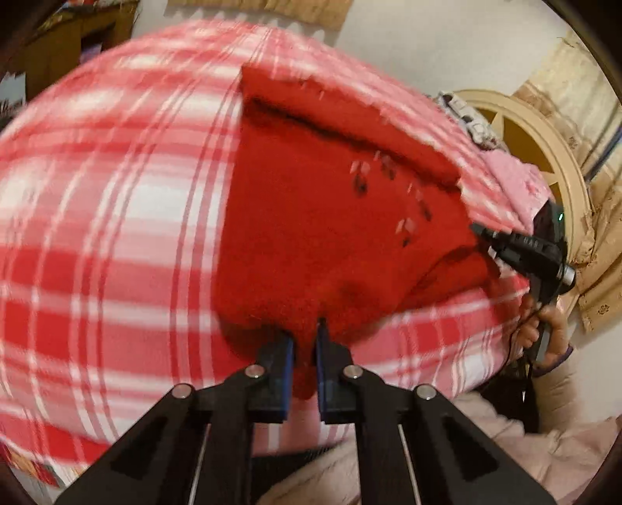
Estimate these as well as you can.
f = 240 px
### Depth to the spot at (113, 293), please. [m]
0.11 metres

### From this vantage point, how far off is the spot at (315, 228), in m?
0.18 metres

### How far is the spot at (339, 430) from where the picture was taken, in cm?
13 centimetres

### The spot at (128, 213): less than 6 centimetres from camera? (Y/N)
N

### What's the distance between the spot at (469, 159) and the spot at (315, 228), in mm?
790 millimetres

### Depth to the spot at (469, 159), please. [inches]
24 inches

